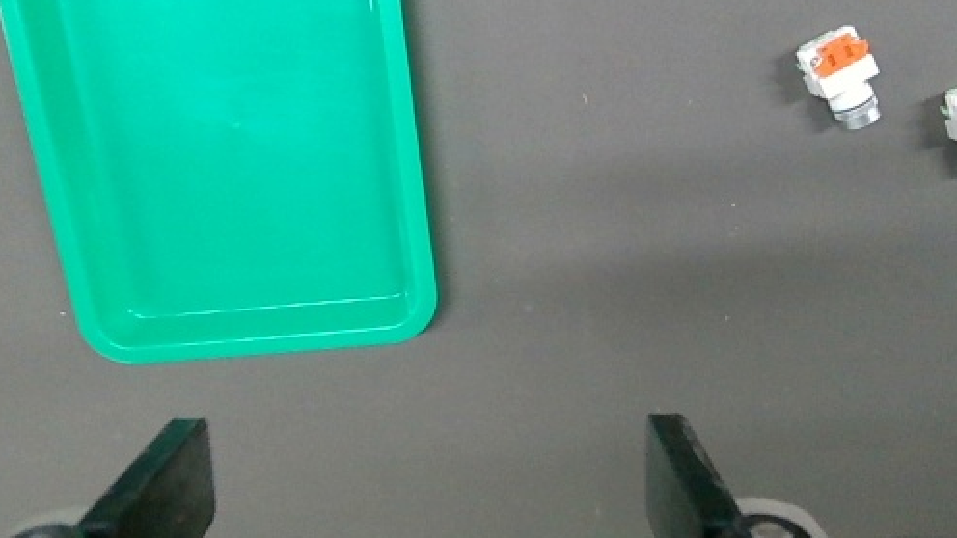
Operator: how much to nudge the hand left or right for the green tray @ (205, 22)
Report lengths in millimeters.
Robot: left by 179
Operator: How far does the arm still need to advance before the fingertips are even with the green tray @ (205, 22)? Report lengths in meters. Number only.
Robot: 0.364
